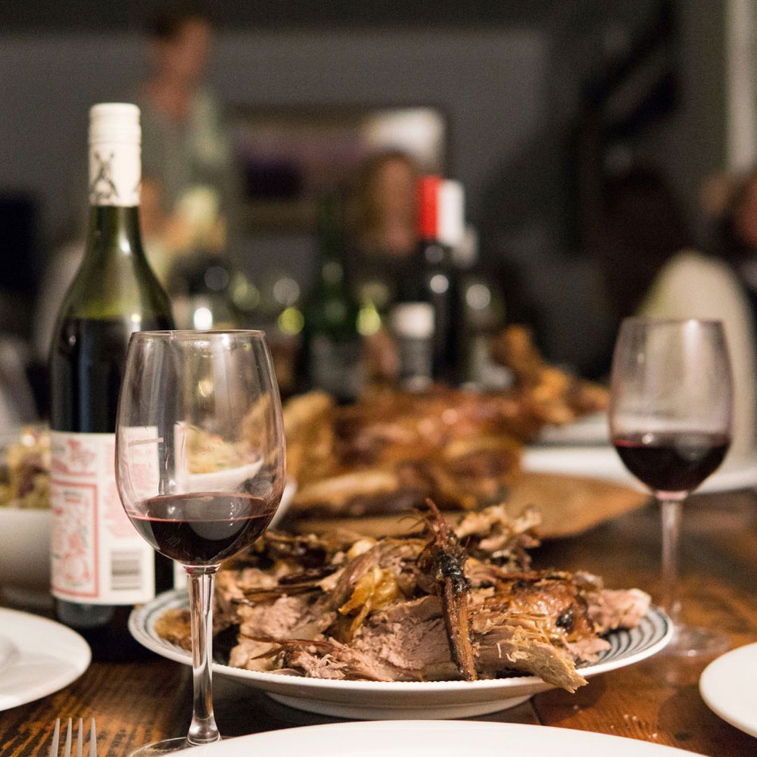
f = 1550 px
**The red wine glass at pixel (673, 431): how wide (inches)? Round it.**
Around 3 inches, I'd say.

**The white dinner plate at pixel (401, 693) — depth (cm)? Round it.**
Approximately 71 centimetres.

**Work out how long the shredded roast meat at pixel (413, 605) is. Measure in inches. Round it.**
Estimated 10 inches.

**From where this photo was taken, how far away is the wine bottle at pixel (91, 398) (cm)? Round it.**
I'd say 87 centimetres.

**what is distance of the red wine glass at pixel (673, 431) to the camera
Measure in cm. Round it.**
The red wine glass at pixel (673, 431) sits about 94 centimetres away.

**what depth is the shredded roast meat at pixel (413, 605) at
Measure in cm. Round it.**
I'd estimate 76 centimetres.

